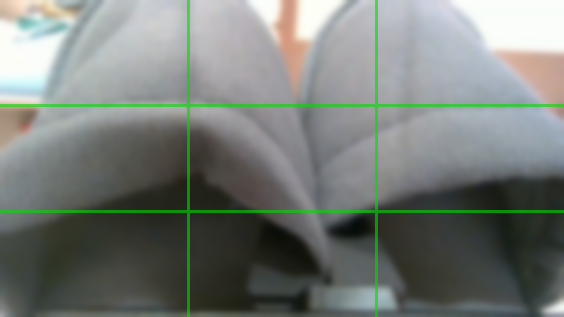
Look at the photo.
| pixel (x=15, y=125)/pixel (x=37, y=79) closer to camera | Pixel (x=37, y=79) |
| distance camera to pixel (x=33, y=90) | 26 inches |
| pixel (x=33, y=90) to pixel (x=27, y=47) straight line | 4 inches |
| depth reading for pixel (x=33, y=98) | 27 inches |
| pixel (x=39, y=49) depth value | 26 inches |
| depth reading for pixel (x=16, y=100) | 26 inches |
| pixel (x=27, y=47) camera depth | 26 inches |
